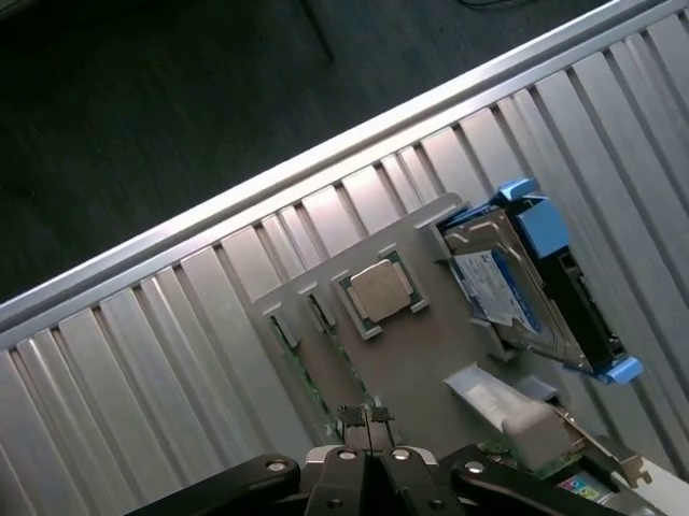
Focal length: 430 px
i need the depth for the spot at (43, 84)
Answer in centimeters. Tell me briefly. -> Roughly 121.3 centimeters from the viewpoint.
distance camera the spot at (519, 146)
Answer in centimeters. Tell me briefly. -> It's about 38.6 centimeters away.
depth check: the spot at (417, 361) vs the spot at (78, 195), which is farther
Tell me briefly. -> The more distant is the spot at (78, 195).
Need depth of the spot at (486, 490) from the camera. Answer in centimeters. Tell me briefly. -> Its depth is about 9.3 centimeters.
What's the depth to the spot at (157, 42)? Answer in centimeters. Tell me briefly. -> 123.0 centimeters or so.
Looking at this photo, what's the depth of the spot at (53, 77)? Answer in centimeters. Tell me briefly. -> It's roughly 121.5 centimeters from the lens.
